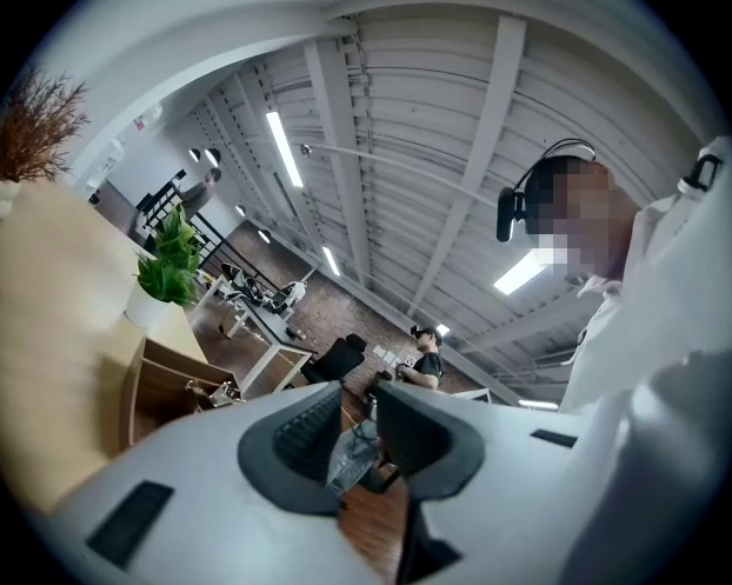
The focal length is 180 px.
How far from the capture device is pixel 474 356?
4058 millimetres

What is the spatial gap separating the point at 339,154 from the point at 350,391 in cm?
490.8

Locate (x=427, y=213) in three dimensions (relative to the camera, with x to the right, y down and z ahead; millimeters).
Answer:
(808, -1033, 2162)

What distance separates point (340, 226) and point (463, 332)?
3848 mm

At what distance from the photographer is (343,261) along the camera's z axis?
16.016ft

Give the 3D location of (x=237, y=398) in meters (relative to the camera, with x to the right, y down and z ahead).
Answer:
(-0.237, 0.196, 0.256)

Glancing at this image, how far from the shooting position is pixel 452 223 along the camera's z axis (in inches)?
67.77

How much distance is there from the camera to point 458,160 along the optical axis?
137.9 centimetres

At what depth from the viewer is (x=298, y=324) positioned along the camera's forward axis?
5.00m

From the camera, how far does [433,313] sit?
4276 millimetres

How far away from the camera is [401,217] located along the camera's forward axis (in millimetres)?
2520

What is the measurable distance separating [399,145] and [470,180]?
0.93m

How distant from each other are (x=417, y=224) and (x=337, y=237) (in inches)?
98.90

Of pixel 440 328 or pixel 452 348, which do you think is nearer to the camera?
pixel 440 328

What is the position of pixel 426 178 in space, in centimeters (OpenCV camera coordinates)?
(68.3, -128.5, 175.9)

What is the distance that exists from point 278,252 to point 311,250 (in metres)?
1.19

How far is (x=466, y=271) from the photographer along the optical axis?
248.4cm

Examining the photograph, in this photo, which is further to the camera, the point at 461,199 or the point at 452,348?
the point at 452,348

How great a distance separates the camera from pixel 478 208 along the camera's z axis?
1.64m

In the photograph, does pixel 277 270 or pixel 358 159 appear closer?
pixel 358 159

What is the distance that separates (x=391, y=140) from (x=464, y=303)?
9.405ft

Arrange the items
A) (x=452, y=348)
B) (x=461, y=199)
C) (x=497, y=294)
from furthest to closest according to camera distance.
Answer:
(x=452, y=348) → (x=497, y=294) → (x=461, y=199)

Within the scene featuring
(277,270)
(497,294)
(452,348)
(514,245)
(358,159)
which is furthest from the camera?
(277,270)
